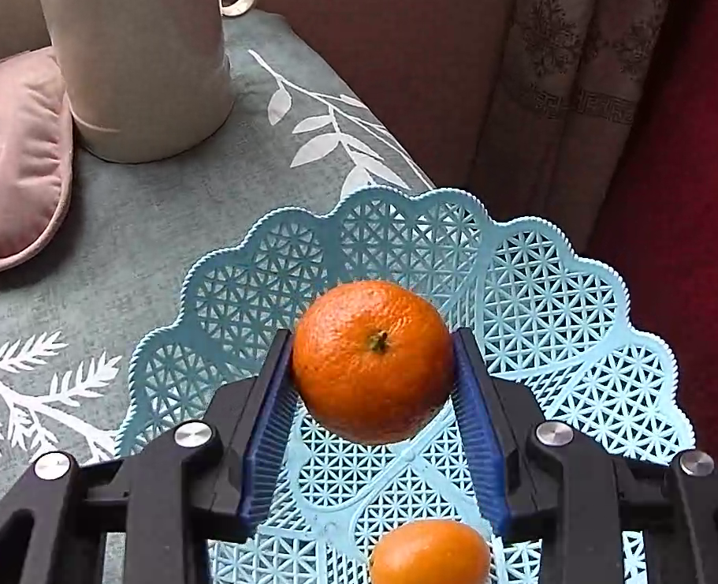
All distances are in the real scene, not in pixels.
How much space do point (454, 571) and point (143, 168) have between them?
288 millimetres

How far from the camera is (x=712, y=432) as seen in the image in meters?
0.832

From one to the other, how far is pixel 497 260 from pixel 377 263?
5.7 centimetres

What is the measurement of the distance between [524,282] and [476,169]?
0.842 meters

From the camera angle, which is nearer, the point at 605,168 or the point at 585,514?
the point at 585,514

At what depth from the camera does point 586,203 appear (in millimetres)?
894

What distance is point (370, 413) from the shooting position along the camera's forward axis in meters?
0.102

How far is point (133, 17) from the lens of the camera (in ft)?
0.725

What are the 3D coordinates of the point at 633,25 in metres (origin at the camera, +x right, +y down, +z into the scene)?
(0.445, -0.411, 0.601)

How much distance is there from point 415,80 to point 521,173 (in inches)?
11.80

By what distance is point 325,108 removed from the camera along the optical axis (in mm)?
327

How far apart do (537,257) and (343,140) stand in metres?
0.155

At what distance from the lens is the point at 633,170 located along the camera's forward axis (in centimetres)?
83.3

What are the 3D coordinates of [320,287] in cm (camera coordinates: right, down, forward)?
(-1.8, -0.2, 22.3)

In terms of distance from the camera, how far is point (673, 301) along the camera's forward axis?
85.4 centimetres

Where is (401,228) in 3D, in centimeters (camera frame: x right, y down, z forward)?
(2.0, -2.9, 22.3)

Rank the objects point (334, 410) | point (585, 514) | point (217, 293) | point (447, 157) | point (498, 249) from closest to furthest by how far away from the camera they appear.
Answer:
point (585, 514), point (334, 410), point (217, 293), point (498, 249), point (447, 157)

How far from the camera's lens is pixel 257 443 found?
8.2 centimetres

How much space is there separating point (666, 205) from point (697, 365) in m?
0.351

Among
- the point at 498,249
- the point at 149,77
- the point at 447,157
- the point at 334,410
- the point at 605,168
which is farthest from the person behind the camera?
the point at 447,157

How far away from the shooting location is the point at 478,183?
1.019 meters

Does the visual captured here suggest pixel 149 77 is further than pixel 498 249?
Yes

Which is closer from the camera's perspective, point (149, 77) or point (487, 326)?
point (487, 326)
